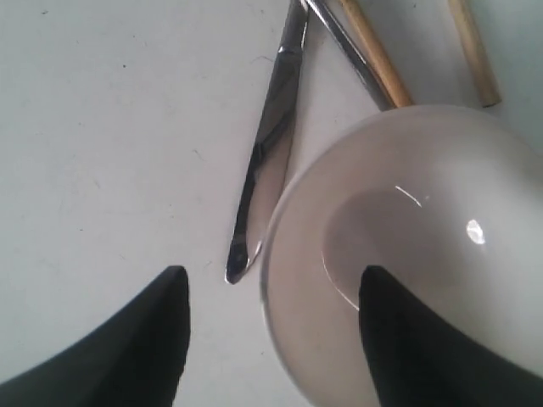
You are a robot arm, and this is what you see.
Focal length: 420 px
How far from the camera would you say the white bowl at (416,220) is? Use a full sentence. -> The camera sees the white bowl at (416,220) at a depth of 18.4 cm.
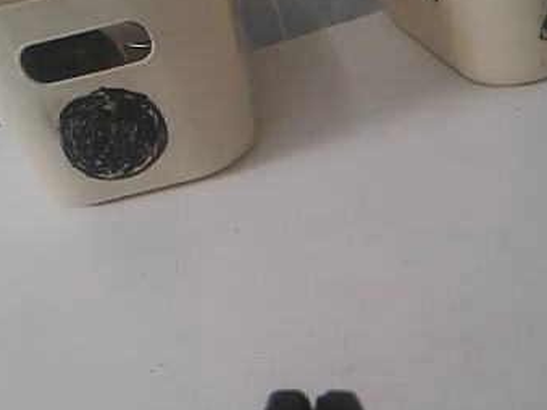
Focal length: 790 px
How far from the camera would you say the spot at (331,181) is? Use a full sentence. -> The camera sees the spot at (331,181) at a depth of 49.1 cm.
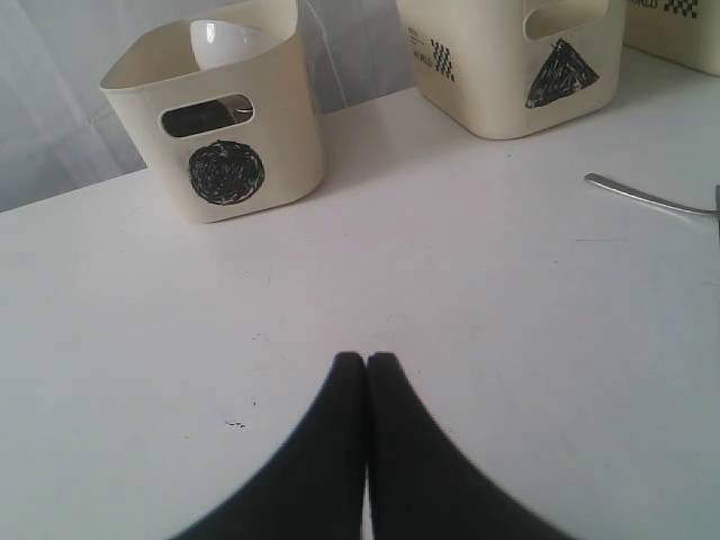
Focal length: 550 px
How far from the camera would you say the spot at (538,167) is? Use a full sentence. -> The camera sees the spot at (538,167) at a depth of 48.3 cm.
